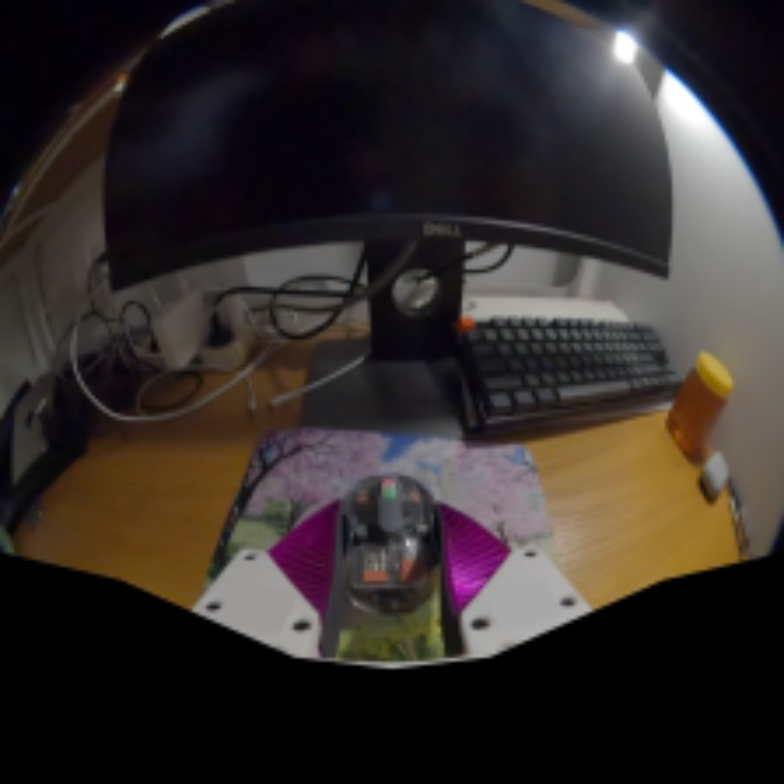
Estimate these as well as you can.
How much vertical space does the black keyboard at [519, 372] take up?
around 70 millimeters
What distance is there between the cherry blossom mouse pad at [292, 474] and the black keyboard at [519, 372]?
around 231 millimeters
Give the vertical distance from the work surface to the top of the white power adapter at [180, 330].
around 103 millimeters
